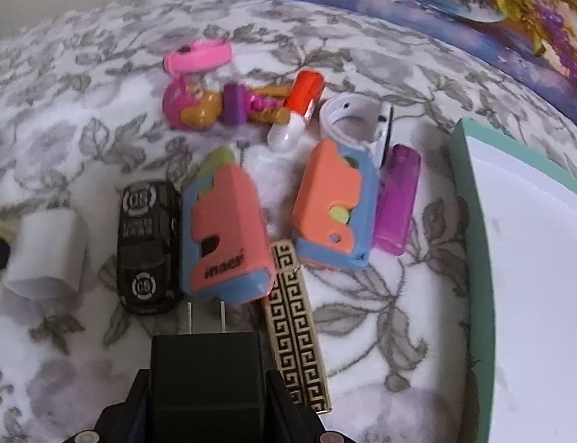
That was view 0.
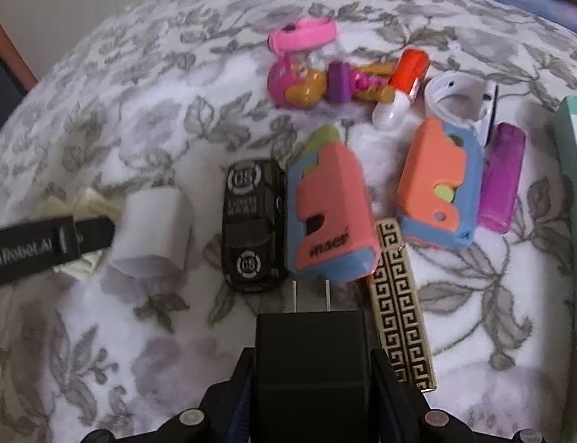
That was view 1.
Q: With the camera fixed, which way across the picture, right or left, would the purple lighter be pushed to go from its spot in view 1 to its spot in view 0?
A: Left.
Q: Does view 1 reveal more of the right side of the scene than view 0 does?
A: No.
